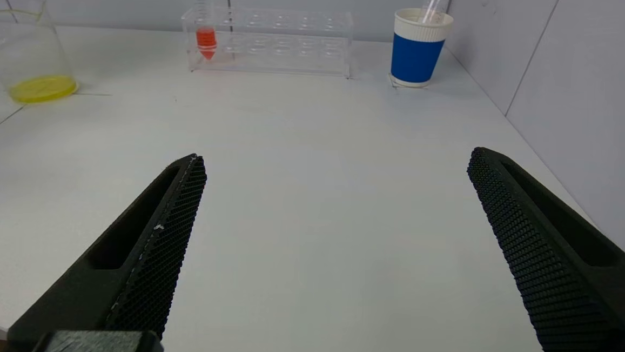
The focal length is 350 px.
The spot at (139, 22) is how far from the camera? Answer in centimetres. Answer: The camera is separated from the spot at (139, 22) by 65.0 cm.
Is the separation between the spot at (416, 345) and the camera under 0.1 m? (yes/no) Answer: No.
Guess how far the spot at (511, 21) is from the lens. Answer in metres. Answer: The spot at (511, 21) has a depth from the camera of 0.447 m.
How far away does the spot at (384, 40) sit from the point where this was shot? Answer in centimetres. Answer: The distance between the lens and the spot at (384, 40) is 67.3 cm.
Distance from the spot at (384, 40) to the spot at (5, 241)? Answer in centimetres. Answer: Measured in 3D, the distance from the spot at (5, 241) to the spot at (384, 40) is 63.3 cm.
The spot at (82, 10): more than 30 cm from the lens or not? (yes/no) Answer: Yes.
